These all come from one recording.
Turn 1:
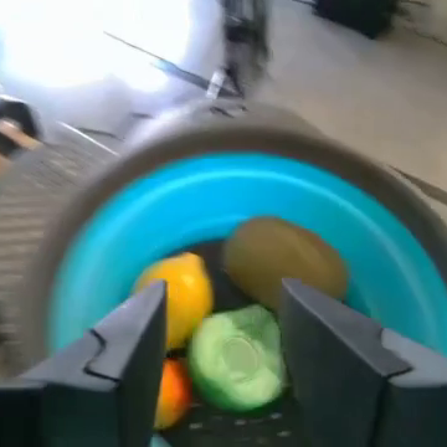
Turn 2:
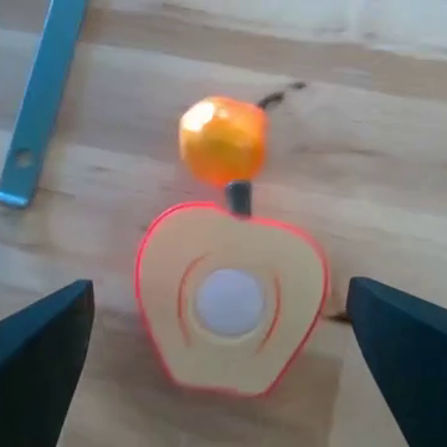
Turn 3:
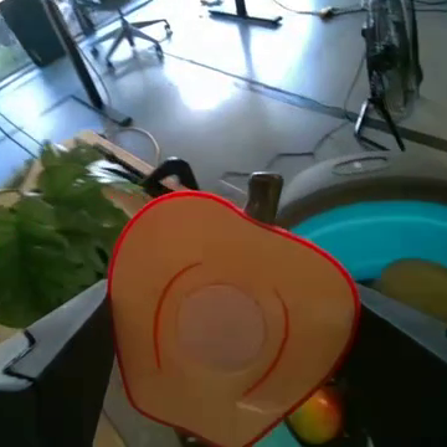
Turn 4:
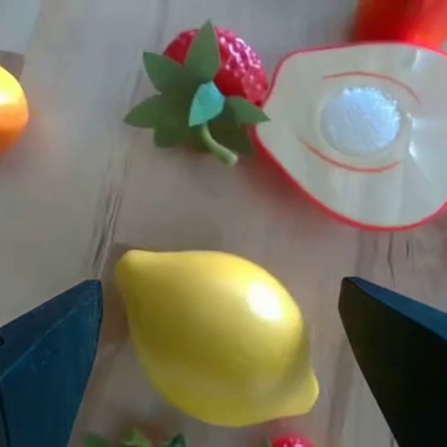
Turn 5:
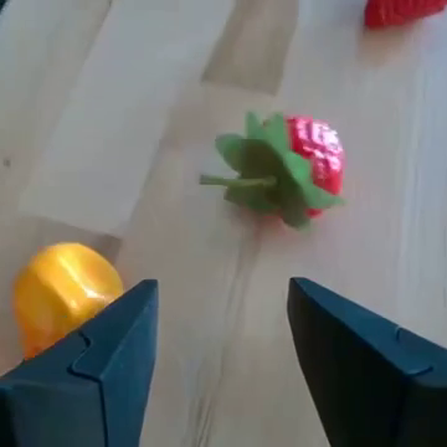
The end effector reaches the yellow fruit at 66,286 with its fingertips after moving 4cm left, 0cm up and 0cm back.
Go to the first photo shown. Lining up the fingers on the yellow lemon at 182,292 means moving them 2cm left and 5cm down.
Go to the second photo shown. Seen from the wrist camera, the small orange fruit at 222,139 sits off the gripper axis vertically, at 4cm up.
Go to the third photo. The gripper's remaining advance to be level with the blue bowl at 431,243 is 12cm.
